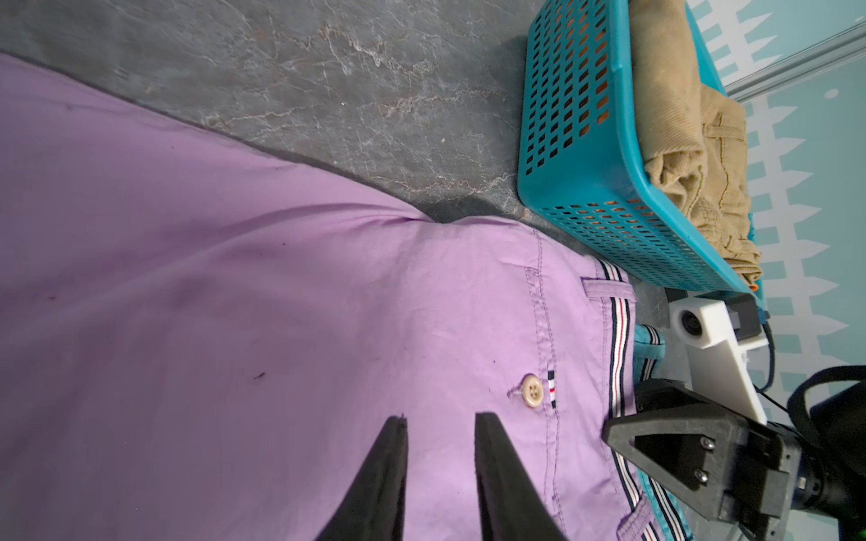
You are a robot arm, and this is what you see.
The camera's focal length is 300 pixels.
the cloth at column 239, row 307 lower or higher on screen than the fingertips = higher
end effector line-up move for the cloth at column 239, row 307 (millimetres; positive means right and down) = (-86, -12)
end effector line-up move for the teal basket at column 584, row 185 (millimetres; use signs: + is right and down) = (100, -39)
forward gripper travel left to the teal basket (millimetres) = 143
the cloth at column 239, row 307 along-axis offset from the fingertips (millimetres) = 47
